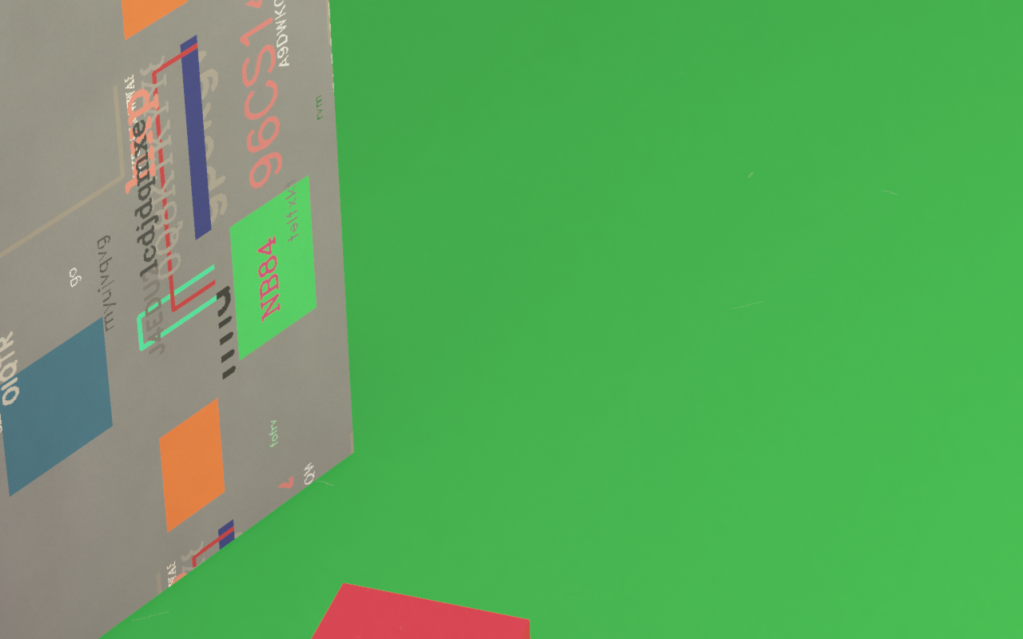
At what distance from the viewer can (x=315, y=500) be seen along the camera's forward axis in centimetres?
130.8

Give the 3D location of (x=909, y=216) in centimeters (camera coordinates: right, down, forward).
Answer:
(12.2, -3.2, 141.4)

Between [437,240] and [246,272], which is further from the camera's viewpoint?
[437,240]

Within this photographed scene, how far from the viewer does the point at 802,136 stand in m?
1.45

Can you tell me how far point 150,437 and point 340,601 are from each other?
0.09 m

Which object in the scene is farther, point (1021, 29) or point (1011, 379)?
point (1021, 29)

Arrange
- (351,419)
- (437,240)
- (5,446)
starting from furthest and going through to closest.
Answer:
(437,240), (351,419), (5,446)

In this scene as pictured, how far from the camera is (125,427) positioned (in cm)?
123.4

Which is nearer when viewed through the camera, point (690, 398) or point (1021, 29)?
point (690, 398)

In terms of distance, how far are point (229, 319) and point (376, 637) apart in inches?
4.59

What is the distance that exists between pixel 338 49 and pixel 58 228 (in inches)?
12.99

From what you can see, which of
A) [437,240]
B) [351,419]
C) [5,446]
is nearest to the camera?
[5,446]

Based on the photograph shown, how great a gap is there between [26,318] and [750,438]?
242 millimetres

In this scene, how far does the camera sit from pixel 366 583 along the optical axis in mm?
1278

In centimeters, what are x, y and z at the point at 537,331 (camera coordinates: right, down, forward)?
(0.8, 0.3, 137.1)

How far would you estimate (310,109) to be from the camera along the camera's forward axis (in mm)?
1246

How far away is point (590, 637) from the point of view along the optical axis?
1.26 m

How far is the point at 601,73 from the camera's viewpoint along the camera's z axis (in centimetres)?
148.3

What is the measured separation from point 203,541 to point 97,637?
0.04 meters

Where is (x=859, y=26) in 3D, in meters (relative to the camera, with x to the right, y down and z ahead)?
(0.113, -0.095, 1.502)

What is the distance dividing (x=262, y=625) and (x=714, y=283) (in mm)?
202

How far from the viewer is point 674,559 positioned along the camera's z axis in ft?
4.21

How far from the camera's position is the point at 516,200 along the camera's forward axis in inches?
56.16
